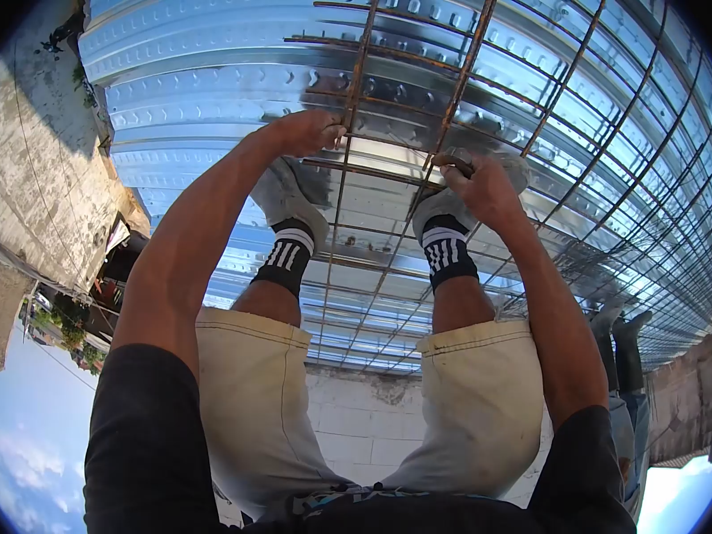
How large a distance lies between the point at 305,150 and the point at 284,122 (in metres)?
0.052

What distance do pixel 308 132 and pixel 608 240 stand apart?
1.029m

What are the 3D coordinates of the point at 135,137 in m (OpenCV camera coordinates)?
(-0.512, -0.312, 0.425)

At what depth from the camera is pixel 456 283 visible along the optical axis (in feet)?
1.329

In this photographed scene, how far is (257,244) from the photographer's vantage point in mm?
711

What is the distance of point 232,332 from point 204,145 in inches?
15.92

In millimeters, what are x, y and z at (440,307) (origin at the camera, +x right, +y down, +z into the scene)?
(126, 59, 392)

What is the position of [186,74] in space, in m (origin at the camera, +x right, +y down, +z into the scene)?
(-0.319, -0.372, 0.344)

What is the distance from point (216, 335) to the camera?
0.263 m

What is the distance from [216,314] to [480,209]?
0.329 m

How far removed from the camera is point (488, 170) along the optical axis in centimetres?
28.5

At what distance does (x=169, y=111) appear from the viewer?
40.5 cm

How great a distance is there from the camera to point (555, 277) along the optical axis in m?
0.244

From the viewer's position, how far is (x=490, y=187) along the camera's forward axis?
28.0 centimetres

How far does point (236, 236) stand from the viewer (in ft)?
2.334

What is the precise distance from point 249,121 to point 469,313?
51.2cm

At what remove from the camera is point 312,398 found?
1.682m
